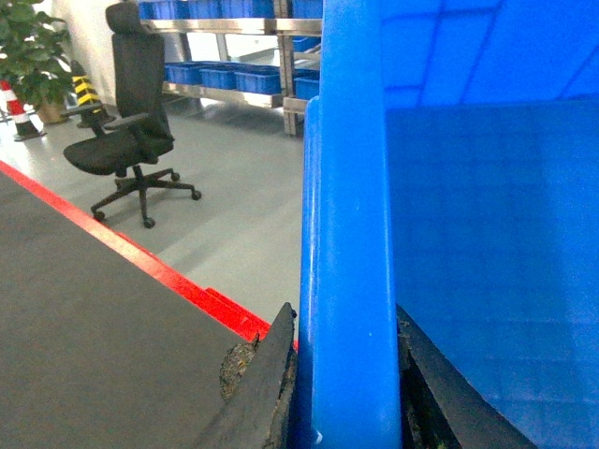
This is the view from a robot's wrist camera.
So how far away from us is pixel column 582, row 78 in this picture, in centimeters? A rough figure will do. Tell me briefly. In camera coordinates, pixel column 582, row 78 has a depth of 25 cm.
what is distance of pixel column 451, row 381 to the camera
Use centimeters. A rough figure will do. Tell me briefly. The estimated depth of pixel column 451, row 381 from the camera is 7 cm.
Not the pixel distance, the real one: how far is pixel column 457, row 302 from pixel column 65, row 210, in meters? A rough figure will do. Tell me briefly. The estimated distance from pixel column 65, row 210 to pixel column 457, row 302 is 0.88 m.
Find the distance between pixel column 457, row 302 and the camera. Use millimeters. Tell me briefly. Pixel column 457, row 302 sits 230 mm from the camera.
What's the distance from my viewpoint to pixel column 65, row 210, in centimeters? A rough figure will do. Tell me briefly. Pixel column 65, row 210 sits 84 cm from the camera.
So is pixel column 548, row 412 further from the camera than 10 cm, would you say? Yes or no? Yes
